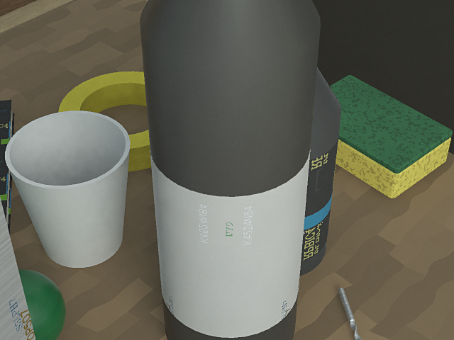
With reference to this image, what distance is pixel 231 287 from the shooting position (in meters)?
0.46

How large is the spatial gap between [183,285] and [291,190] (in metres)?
0.09

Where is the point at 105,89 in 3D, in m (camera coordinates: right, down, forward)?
(-0.108, -0.071, 0.717)

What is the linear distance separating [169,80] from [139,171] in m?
0.29

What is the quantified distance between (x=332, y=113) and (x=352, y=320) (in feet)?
0.47

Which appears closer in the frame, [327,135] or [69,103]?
[327,135]

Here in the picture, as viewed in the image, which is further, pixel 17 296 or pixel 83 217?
pixel 83 217

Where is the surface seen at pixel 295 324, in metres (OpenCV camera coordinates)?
(0.045, 0.103, 0.537)

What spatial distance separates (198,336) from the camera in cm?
49.3

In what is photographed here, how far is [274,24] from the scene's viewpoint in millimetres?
362

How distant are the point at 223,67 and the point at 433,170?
13.69 inches

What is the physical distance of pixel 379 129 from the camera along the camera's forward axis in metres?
0.65

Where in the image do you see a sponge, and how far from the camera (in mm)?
(386,138), 644 mm

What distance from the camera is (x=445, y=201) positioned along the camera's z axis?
2.086 feet

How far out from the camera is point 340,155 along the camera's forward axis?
0.66 metres

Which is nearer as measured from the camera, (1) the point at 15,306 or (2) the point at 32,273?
(1) the point at 15,306

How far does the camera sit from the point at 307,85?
392 mm

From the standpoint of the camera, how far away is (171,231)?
448mm
